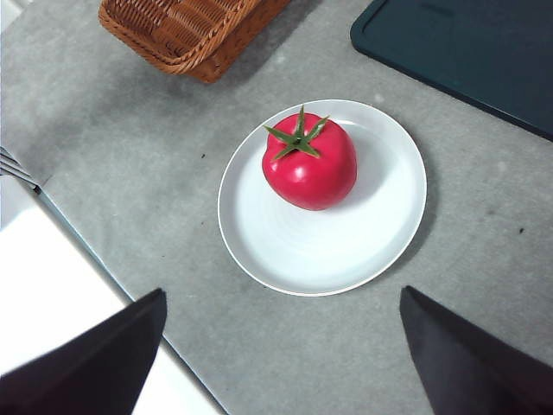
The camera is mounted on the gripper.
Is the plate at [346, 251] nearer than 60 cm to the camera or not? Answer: yes
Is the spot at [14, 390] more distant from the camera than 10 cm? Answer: no
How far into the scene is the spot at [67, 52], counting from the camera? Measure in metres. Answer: 0.564 m
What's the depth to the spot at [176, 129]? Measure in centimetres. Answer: 44.4 cm
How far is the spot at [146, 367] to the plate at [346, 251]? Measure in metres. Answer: 0.239 m
